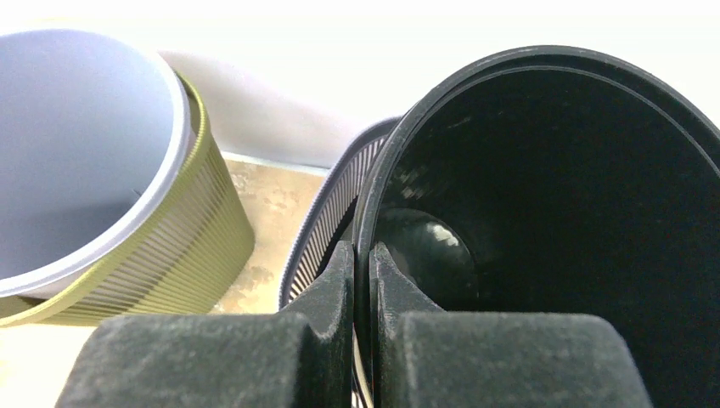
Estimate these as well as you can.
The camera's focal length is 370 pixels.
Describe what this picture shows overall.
Two open round bins, each looking like one container nested in another, stand against a pale wall. The one on the left is pale inside with a yellowish-green outer part, and the one on the right is black inside with a dark ribbed outer part. Dark gripper fingers at the bottom are at the rim of the black one.
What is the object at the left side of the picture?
An open bin with a pale inside
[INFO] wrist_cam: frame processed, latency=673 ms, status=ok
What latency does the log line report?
The log line reports a latency of 673 ms.
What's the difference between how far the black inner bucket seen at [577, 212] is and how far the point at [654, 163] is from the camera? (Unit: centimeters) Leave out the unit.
3.0
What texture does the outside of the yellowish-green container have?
It is covered in fine parallel ridges.
